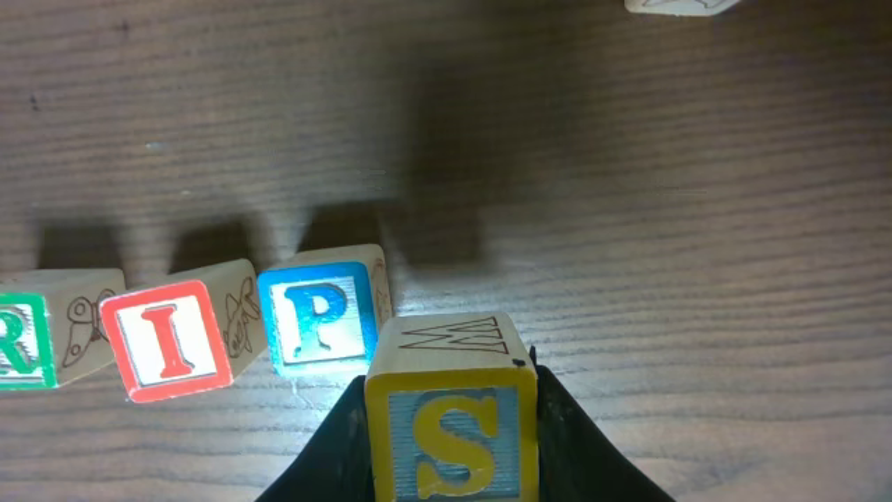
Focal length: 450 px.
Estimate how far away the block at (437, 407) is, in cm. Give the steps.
True size ≈ 2.9 cm
Edges: (367, 408), (535, 406)
Apparent size = √((535 - 367)² + (408 - 406)²) = 168 px
Depth = focal length × true size / apparent size = 450 × 2.9 / 168 = 7.8 cm
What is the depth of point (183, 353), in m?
0.120
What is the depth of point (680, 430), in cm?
15.5
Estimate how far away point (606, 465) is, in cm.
6.1
